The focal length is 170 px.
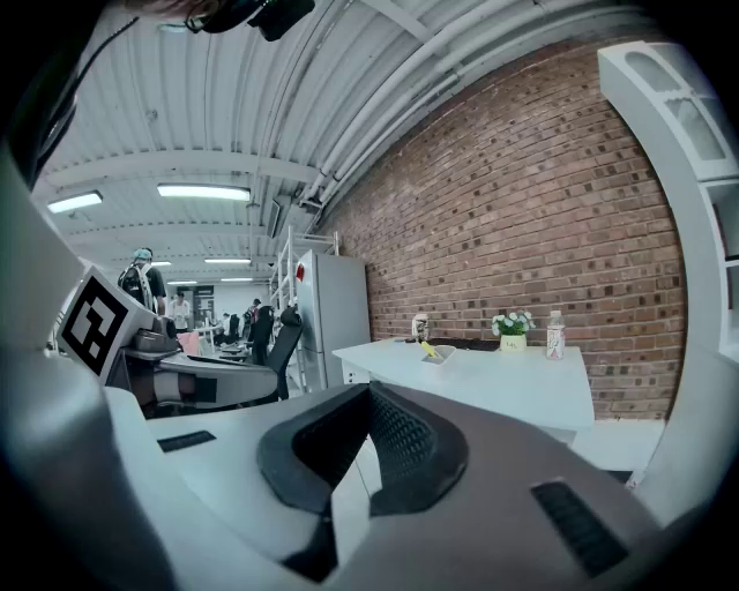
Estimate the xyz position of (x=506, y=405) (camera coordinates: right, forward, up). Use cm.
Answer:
(31.3, 30.7, -25.2)

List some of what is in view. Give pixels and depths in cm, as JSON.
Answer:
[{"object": "box", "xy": [439, 356], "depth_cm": 60.0}]

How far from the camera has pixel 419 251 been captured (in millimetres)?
1197

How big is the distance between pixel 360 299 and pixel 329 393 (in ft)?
4.866

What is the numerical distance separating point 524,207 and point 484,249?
12.10 inches

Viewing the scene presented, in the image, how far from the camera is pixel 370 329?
1705mm

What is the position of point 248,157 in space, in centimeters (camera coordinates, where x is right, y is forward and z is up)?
(-140.4, 143.4, 160.3)

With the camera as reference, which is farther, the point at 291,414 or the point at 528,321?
the point at 528,321

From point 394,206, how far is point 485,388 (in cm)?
141.7

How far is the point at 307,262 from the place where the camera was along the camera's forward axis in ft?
4.474

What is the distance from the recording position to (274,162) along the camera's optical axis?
1.606 metres

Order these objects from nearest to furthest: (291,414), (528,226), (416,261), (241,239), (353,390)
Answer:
(291,414)
(353,390)
(528,226)
(416,261)
(241,239)

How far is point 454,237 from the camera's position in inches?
38.51

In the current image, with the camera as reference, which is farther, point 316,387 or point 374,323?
point 374,323

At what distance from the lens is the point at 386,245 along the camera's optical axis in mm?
1475

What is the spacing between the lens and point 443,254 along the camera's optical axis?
3.428 feet

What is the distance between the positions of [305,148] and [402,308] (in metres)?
2.073

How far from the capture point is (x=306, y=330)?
1.451m
